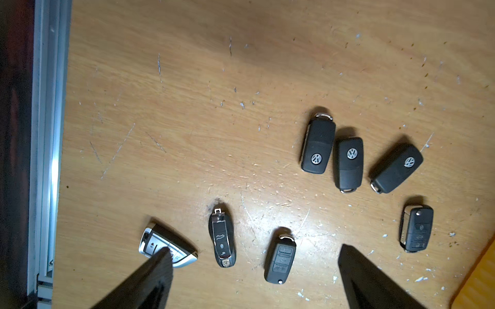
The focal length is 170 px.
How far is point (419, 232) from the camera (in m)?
0.236
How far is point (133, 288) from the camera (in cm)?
6.7
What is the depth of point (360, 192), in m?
0.240
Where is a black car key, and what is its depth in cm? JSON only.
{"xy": [404, 160], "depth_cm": 21.7}
